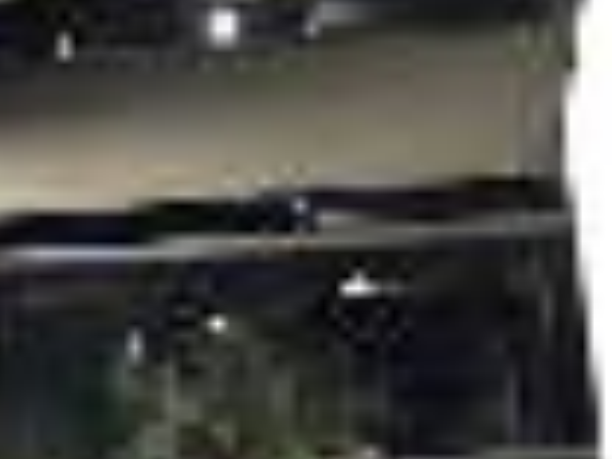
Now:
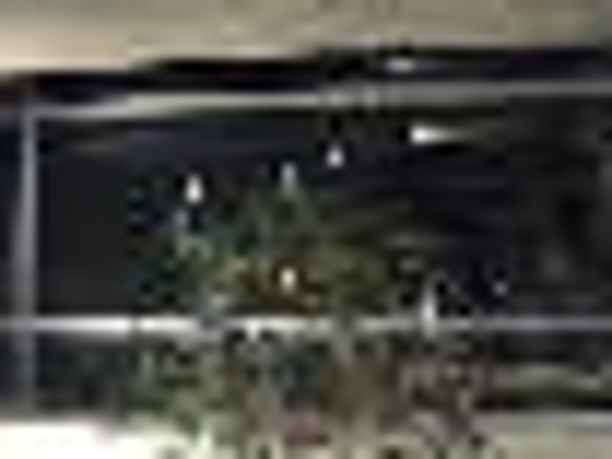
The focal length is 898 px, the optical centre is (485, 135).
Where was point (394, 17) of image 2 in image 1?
[320, 161]
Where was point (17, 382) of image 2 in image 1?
out of view
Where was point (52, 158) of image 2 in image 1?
out of view
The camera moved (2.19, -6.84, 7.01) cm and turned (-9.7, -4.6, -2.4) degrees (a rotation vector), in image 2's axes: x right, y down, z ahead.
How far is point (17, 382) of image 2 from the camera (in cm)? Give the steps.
Same point in image 1: out of view, so can't triangulate
Depth ≈ 383.4 cm
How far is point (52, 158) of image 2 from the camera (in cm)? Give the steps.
Same point in image 1: out of view, so can't triangulate
Depth ≈ 412.3 cm
